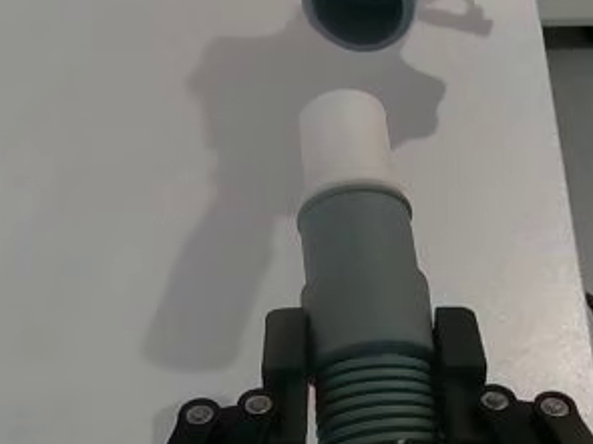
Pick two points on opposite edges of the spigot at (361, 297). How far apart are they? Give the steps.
Real span: about 2.7 cm
Endpoints: (302, 304), (429, 290)
Span in pixels = sqrt((429 - 302)^2 + (304 - 290)^2) = 128 px
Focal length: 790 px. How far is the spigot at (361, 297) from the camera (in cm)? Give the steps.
Distance from the camera = focal length * real span / span in pixels = 790 * 2.7 / 128 = 16.7 cm
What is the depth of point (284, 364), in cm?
15.6
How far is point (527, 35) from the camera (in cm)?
40.2
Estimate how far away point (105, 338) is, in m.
0.255
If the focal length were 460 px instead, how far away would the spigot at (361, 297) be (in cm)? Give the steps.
Distance from the camera = focal length * real span / span in pixels = 460 * 2.7 / 128 = 9.7 cm
